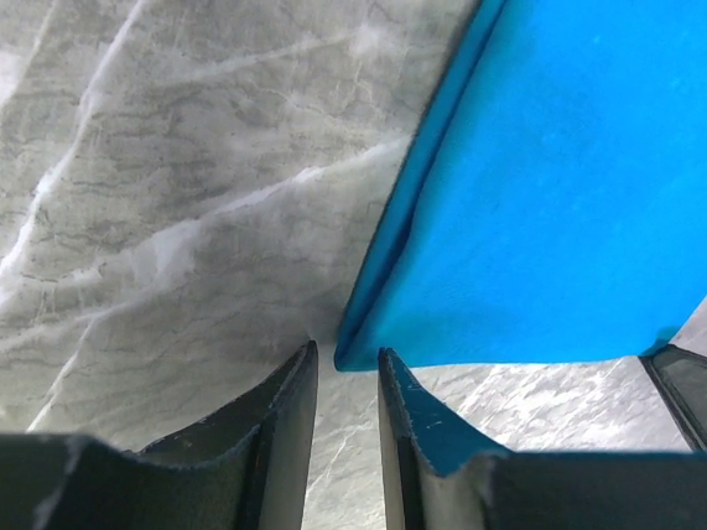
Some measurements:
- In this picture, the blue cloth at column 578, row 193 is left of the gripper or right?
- It's right for the blue cloth at column 578, row 193.
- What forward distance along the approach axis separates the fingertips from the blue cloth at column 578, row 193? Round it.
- 0.06 m ahead.
